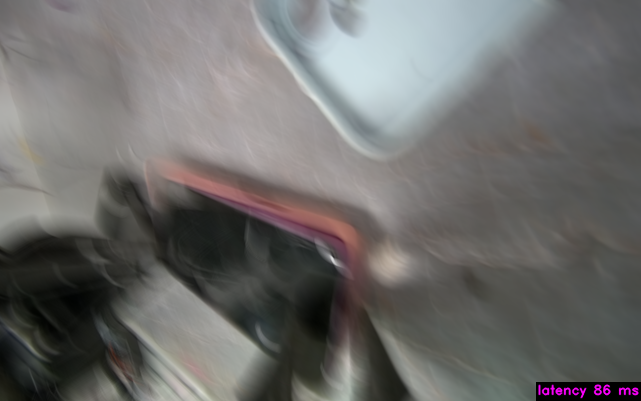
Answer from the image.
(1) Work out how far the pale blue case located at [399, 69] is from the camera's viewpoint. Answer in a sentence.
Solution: It's 72mm away.
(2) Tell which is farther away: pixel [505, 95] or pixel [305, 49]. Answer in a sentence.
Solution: Pixel [305, 49] sits farther back.
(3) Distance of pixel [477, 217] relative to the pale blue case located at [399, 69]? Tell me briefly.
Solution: Around 50mm.
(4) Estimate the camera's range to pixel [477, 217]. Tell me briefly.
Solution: About 71mm from the camera.
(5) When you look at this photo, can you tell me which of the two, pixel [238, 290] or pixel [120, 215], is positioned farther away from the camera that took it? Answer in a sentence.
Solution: Pixel [120, 215] sits farther back.
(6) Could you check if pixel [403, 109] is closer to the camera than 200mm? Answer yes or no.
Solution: Yes
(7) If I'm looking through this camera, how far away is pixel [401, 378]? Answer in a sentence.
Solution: I'd say 63mm.
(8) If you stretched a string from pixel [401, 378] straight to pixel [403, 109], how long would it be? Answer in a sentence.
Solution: That's roughly 75mm.
